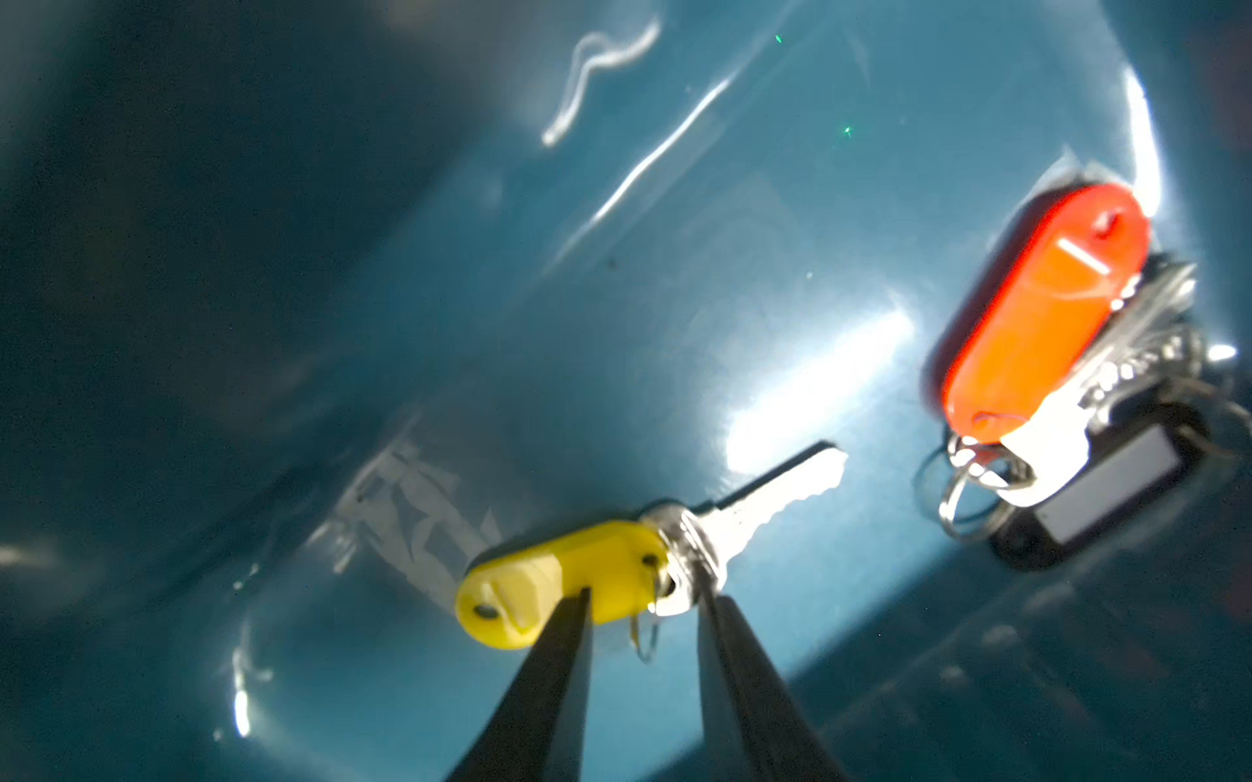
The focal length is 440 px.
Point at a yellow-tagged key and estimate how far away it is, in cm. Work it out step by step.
Position in the image: (610, 558)
Edges: (457, 617), (667, 554)
Apparent size = sqrt((667 - 457)^2 + (617 - 554)^2) = 219 px
Physical size: about 4.8 cm
Distance from the camera = focal length * physical size / apparent size = 440 * 4.8 / 219 = 9.6 cm
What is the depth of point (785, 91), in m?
0.075
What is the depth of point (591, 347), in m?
0.085
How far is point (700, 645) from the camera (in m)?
0.097
